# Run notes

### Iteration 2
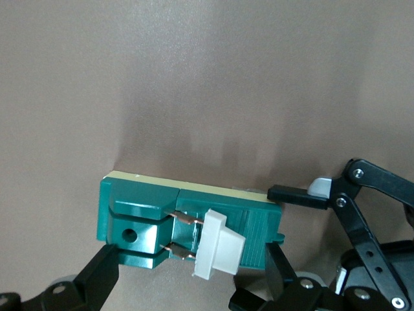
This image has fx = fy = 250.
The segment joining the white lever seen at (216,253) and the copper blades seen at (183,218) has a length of 1 inch.
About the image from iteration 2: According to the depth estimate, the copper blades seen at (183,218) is 6 inches from the camera.

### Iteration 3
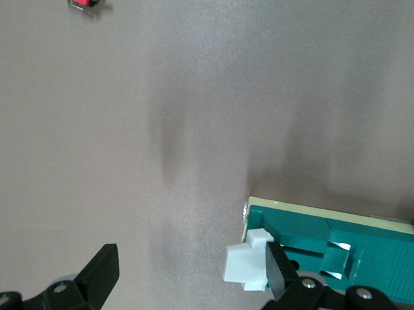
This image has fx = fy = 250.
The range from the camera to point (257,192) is 8 inches.
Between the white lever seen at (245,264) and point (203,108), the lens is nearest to the white lever seen at (245,264).
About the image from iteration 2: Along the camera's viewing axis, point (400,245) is 6 inches out.
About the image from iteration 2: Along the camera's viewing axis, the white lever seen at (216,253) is 6 inches out.
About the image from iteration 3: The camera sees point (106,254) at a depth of 5 inches.
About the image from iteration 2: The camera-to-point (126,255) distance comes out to 6 inches.
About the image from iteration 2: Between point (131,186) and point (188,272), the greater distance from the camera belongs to point (188,272).
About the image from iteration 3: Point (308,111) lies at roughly 7 inches from the camera.
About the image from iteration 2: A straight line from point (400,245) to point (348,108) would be 4 inches long.
